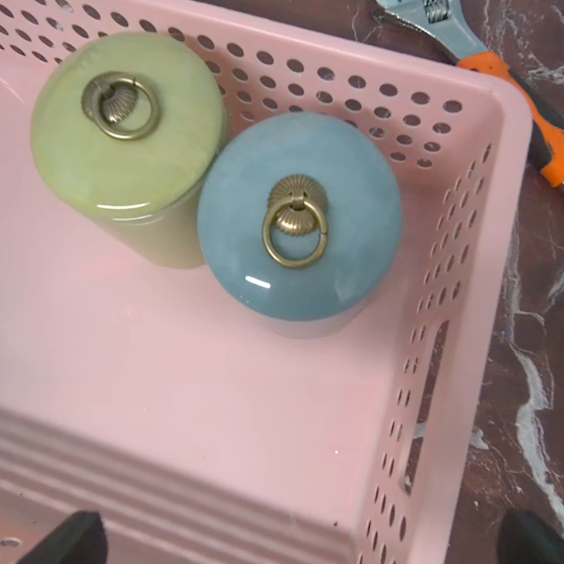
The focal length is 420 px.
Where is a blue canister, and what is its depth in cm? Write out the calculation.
Position in the image: (299, 210)
Edge pixels: (228, 291), (371, 143)
Apparent size = sqrt((371 - 228)**2 + (291 - 143)**2) = 206 px
Real size ~ 7.7 cm
Depth = focal length * real size / apparent size = 420 * 7.7 / 206 = 15.7 cm
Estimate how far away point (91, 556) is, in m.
0.09
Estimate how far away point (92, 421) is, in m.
0.23
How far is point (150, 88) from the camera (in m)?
0.16
